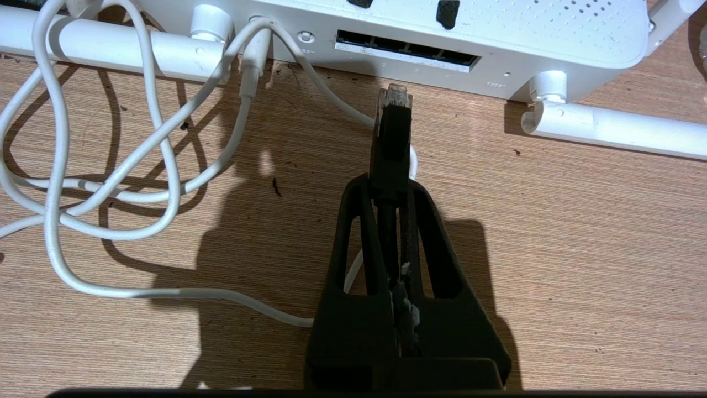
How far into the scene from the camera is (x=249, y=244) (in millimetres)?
138

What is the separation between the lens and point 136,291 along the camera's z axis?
11.2cm

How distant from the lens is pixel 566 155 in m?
0.167

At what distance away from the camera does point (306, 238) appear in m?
0.141

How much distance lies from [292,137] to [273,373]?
92 millimetres

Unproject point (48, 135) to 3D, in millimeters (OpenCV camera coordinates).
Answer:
(-117, -27, 134)

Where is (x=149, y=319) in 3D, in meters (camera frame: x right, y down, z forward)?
(-0.074, 0.041, 0.127)

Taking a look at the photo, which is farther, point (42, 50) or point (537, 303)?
point (537, 303)

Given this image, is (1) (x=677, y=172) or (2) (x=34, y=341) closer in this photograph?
(2) (x=34, y=341)

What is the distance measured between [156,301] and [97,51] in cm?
8.9

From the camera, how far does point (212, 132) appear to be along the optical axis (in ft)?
0.475

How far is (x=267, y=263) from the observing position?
0.137 metres

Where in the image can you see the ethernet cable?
(391, 139)

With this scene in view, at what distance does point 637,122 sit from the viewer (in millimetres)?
145

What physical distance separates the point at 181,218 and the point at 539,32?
0.152 metres

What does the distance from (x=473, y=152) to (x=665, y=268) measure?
10.5cm

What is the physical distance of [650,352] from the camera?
0.155m
